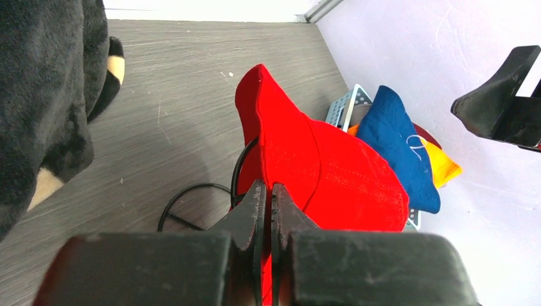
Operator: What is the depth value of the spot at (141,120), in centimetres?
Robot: About 35.4 centimetres from the camera.
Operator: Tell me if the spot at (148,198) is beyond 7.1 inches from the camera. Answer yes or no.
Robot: Yes.
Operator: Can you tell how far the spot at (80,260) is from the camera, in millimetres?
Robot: I'd estimate 32 millimetres.
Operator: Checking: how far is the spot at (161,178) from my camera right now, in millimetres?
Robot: 348 millimetres from the camera.
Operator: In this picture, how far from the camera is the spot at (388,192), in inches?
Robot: Its depth is about 8.0 inches.
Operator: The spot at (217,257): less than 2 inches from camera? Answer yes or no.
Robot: Yes.
